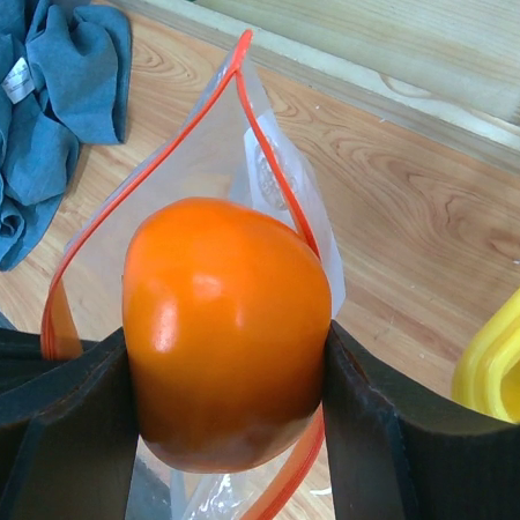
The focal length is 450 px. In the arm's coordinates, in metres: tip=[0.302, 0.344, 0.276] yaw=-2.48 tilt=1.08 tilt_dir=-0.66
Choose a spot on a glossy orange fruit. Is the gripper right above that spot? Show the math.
Glossy orange fruit: pixel (228, 312)
Spot straight below the gripper: (234, 331)
Gap right in the image ≈ 0.018 m
Gap up in the image ≈ 0.004 m
Image right, in the arm's axes = (cos(yaw), sin(yaw)) = (cos(-2.48), sin(-2.48)) = (-0.789, -0.614)
Image up, in the arm's axes = (-sin(yaw), cos(yaw)) = (0.614, -0.789)
Move = gap right × image right + gap up × image up = 0.018 × (-0.789, -0.614) + 0.004 × (0.614, -0.789) = (-0.012, -0.014) m
New position = tip + move = (0.302, 0.344) + (-0.012, -0.014) = (0.290, 0.330) m
Distance to move = √((-0.012)² + (-0.014)²) = 0.018 m
Lined up (within 0.02 m)? 0.018 < 0.02, so yes
